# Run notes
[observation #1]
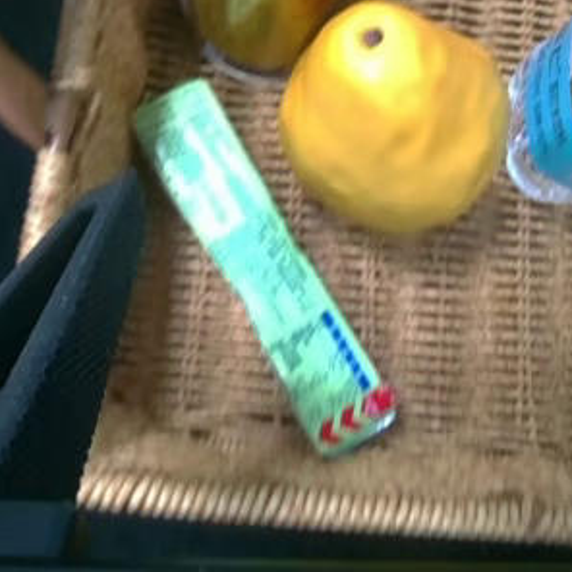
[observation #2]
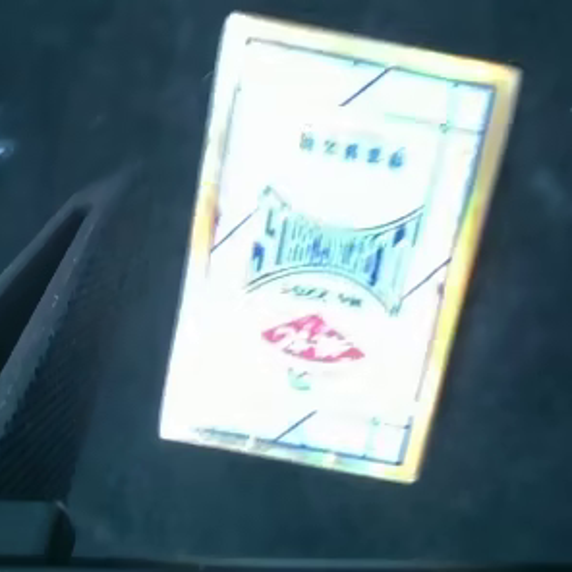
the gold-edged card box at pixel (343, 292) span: 9.3 cm
